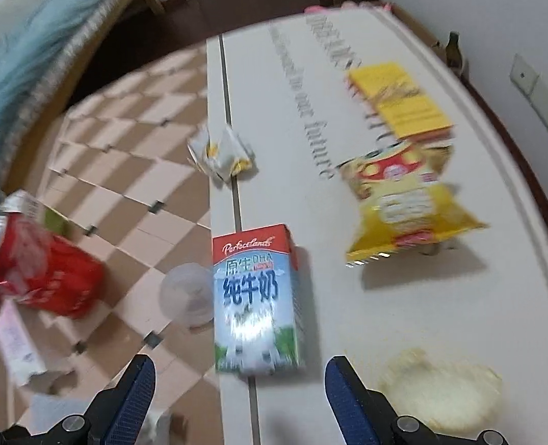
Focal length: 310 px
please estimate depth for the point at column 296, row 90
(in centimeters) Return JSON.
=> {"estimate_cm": 30.4}
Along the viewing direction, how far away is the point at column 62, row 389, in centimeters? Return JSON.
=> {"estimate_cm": 20.6}
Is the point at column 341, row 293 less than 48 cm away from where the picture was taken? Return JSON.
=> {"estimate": true}
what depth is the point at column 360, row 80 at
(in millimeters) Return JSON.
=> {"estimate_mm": 273}
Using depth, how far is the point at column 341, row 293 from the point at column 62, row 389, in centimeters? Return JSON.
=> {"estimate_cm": 25.4}
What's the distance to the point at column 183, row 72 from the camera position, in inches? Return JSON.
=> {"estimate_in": 15.2}
